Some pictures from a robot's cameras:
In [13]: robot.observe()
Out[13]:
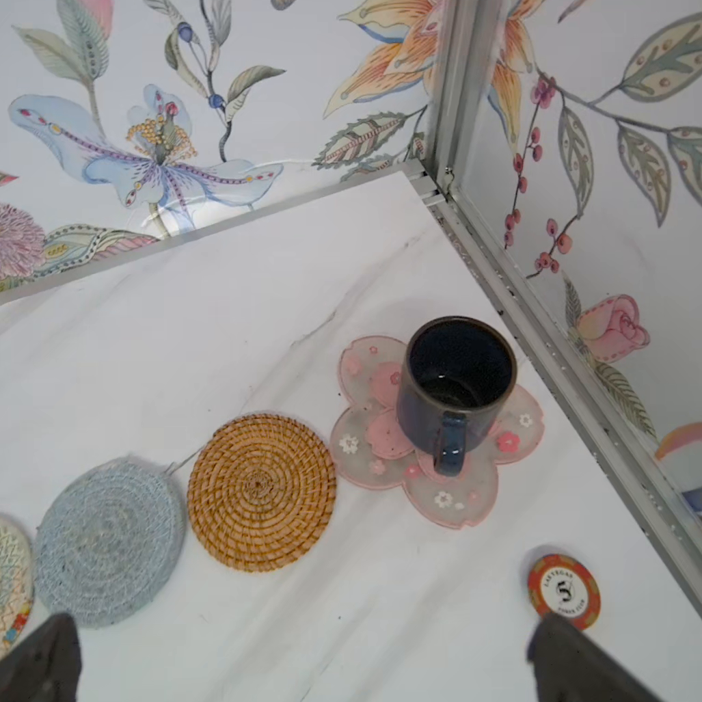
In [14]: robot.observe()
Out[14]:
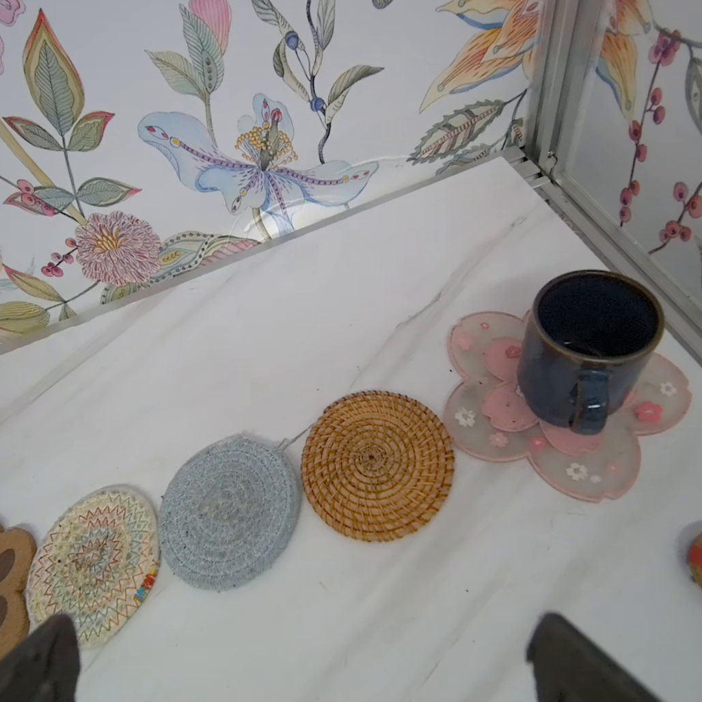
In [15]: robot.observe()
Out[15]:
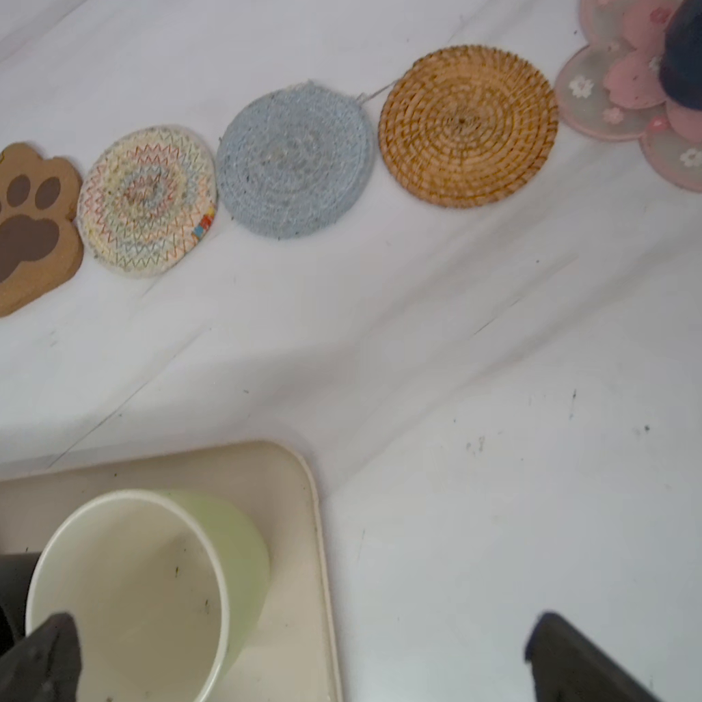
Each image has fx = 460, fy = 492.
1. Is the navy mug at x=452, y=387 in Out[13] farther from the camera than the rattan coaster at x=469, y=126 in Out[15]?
Yes
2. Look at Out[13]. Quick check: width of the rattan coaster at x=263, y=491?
106 mm
